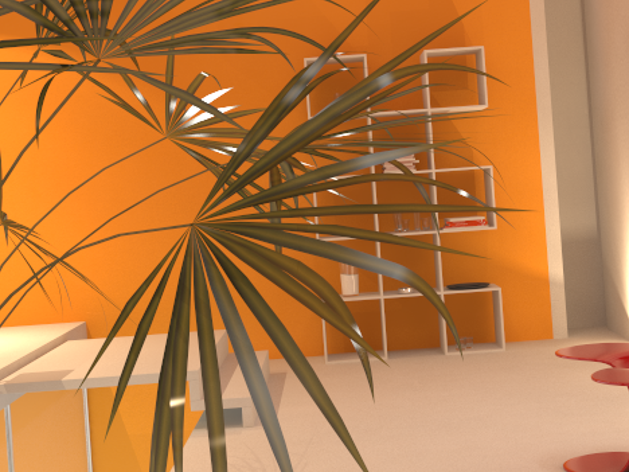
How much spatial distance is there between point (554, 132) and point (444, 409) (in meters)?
3.28

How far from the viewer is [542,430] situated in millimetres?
5339

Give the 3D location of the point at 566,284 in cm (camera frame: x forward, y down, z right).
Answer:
(868, 35, 184)

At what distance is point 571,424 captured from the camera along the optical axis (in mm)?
5431

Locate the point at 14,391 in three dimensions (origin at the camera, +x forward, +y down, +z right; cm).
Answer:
(593, 76, -147)

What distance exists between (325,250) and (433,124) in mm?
6313

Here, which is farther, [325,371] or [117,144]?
[117,144]

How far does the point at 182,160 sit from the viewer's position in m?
8.18

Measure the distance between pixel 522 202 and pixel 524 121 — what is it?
0.56 metres

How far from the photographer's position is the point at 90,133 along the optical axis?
817 centimetres

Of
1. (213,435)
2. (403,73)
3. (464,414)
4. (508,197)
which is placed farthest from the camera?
(508,197)

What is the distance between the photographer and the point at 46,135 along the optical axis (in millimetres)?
8175

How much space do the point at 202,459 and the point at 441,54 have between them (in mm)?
3686

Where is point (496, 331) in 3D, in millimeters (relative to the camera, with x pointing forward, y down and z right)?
(8053, 642, 1230)

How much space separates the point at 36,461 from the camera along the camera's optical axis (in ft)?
22.6

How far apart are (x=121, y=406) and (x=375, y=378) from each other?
2059mm

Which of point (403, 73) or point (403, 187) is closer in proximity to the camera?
point (403, 73)

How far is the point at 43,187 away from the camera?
26.9 feet

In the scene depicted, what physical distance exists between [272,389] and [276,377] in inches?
17.3

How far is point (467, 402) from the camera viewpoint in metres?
6.13

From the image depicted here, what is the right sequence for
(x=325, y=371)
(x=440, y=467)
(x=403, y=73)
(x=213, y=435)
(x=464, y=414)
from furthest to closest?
1. (x=325, y=371)
2. (x=464, y=414)
3. (x=440, y=467)
4. (x=403, y=73)
5. (x=213, y=435)

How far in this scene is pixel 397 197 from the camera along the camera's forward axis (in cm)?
816

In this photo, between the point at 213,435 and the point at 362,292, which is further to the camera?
the point at 362,292
